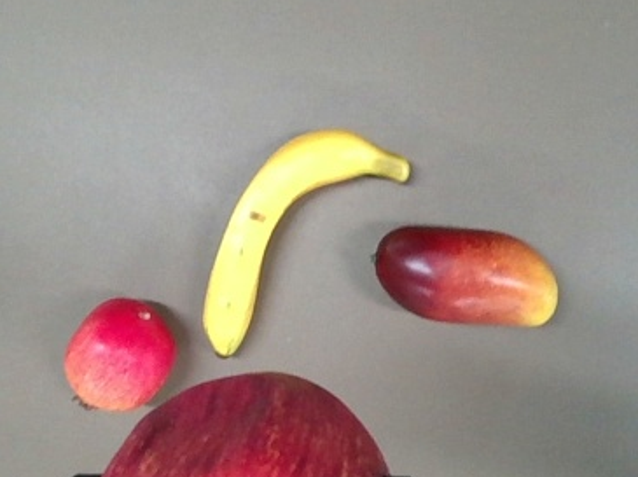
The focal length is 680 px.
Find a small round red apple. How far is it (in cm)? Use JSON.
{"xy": [121, 355], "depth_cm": 45.8}
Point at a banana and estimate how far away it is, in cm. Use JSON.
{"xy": [315, 159], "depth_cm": 46.4}
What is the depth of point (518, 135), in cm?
47.5
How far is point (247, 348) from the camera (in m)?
0.512
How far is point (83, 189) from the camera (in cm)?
52.3
